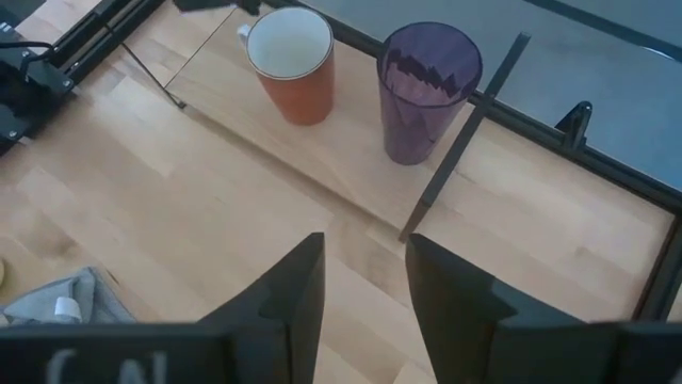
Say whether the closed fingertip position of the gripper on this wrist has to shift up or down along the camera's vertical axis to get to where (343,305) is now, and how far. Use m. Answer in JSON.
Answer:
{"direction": "down", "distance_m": 0.122}

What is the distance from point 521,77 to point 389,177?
1.367 meters

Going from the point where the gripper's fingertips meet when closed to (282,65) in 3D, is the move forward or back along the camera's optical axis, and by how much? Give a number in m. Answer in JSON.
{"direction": "forward", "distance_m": 0.242}

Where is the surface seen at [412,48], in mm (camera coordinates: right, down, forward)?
(71, -138, 328)

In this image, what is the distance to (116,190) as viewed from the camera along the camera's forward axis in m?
0.501

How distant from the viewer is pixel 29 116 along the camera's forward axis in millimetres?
529

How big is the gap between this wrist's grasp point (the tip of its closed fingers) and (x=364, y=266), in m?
0.344

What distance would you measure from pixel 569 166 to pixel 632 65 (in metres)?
1.473

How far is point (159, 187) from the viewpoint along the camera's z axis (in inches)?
19.63

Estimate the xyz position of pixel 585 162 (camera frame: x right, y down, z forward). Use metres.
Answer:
(0.330, -0.040, 0.456)

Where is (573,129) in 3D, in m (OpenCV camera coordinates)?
(0.312, -0.084, 0.452)

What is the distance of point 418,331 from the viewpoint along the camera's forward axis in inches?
16.30

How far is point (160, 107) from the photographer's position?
54.2cm

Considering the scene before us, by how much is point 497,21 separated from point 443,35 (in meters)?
1.556

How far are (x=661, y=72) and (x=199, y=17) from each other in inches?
72.12

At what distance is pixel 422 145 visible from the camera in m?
0.373

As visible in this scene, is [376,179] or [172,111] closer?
[376,179]

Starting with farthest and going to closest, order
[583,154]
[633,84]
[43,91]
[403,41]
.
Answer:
[633,84] → [43,91] → [583,154] → [403,41]

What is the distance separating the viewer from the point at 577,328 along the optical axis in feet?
0.135

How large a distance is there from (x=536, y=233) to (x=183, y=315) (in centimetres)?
46.6

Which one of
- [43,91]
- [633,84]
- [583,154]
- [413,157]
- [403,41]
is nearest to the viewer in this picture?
[403,41]

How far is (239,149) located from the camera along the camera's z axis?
509 millimetres

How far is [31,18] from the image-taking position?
2.044ft

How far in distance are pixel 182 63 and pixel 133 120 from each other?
0.401 ft

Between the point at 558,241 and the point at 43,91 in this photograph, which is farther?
the point at 43,91

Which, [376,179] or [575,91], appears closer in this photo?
[376,179]

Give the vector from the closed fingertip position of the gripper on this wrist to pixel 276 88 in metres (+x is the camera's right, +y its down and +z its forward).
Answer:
(-0.077, -0.129, 0.255)
